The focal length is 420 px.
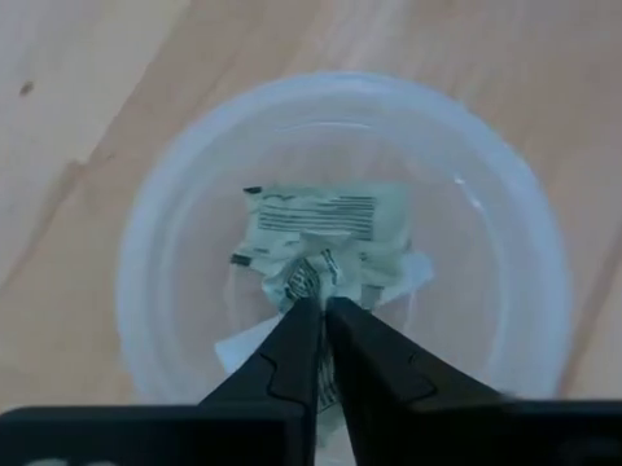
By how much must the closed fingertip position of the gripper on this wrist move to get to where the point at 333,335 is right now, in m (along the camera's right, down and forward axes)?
(0.003, 0.004, -0.012)

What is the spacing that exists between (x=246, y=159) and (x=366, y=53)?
6.4 cm

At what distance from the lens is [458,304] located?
6.13 inches

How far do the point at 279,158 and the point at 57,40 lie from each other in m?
0.100

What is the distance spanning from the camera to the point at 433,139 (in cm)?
16.1

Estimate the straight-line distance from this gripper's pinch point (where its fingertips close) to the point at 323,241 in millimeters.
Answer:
25

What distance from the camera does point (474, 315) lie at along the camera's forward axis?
156mm

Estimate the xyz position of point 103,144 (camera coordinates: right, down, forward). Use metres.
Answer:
(-0.079, -0.034, 0.154)

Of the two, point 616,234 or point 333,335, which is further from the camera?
point 616,234

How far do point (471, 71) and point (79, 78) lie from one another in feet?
0.505

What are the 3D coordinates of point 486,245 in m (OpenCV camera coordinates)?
(0.065, 0.005, 0.160)

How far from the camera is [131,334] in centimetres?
14.1

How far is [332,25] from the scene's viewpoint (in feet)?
0.555

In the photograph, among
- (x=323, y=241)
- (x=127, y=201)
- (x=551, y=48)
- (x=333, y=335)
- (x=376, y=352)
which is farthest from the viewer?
(x=551, y=48)

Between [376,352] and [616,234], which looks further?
[616,234]

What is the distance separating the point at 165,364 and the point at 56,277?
5.1 cm

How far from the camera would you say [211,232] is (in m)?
0.152

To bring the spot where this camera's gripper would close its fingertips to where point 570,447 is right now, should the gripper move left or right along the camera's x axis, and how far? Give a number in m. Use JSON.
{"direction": "right", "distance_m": 0.020}

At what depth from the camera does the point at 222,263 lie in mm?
150

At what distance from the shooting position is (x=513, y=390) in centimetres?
15.2

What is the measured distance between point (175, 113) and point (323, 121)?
0.186ft

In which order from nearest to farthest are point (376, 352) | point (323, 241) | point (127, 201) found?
1. point (376, 352)
2. point (323, 241)
3. point (127, 201)

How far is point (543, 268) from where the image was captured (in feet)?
0.521

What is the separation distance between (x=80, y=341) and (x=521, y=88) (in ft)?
0.631

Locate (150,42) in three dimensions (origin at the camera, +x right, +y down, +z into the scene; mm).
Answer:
(-63, -76, 162)

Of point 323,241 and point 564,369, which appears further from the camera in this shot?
point 564,369

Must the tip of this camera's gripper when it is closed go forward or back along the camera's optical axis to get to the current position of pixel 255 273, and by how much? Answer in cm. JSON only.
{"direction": "forward", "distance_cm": 4.0}
